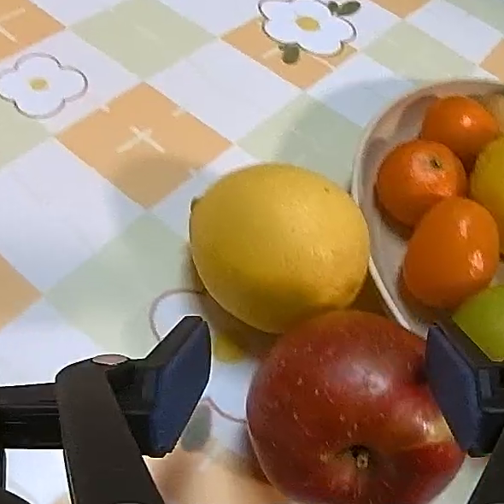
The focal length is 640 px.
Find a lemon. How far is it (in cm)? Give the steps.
Position in the image: (278, 237)
Edges: (198, 274), (361, 211)
Span in pixels = √((361 - 198)² + (274 - 211)²) = 175 px
True span ≈ 5.7 cm
Distance = focal length · true span / span in pixels = 640 · 5.7 / 175 = 20.8 cm
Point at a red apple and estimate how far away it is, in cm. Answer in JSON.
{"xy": [344, 419], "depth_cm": 15.8}
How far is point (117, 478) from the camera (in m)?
0.07
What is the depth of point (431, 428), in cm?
15.9
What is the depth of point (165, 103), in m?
0.29
